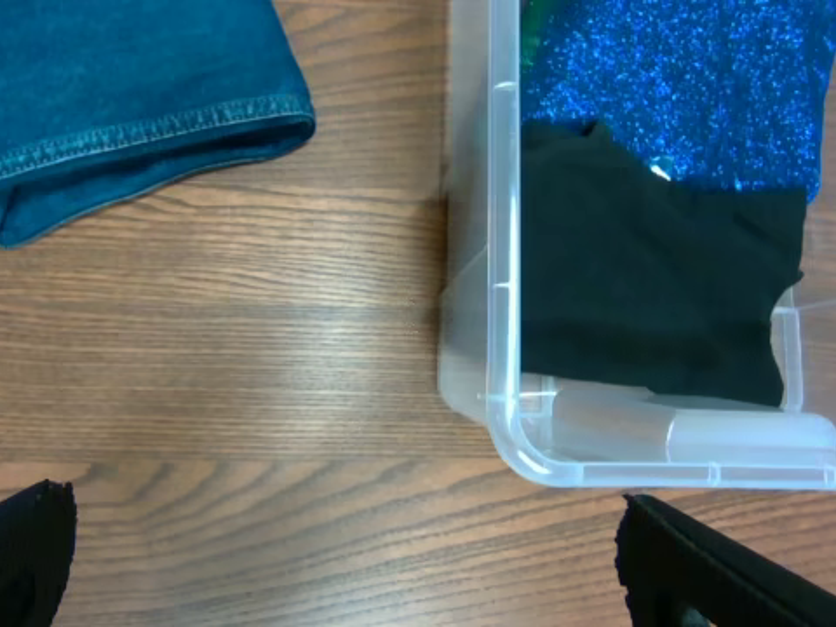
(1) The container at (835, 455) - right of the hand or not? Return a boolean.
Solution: true
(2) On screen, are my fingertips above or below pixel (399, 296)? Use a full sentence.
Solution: In the image, the fingertips are below pixel (399, 296).
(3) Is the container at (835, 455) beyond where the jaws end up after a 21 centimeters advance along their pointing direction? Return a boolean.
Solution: false
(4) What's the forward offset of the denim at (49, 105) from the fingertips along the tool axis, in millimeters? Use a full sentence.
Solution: The denim at (49, 105) lies ahead of the gripper tips, along the gripper axis, by 225 millimeters.
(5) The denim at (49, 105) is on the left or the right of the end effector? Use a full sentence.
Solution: To grasp the denim at (49, 105), the jaws have to slide left.
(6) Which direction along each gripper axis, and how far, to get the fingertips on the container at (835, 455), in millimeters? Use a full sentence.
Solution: Move the gripper 218 millimeters to the right, 93 millimeters down and 125 millimeters forward.
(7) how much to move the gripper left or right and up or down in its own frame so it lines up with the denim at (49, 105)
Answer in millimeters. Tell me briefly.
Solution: Shift 146 millimeters to the left and 43 millimeters up.
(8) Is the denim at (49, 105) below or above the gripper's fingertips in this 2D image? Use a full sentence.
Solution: The denim at (49, 105) appears above the gripper's fingertips in the 2D image.
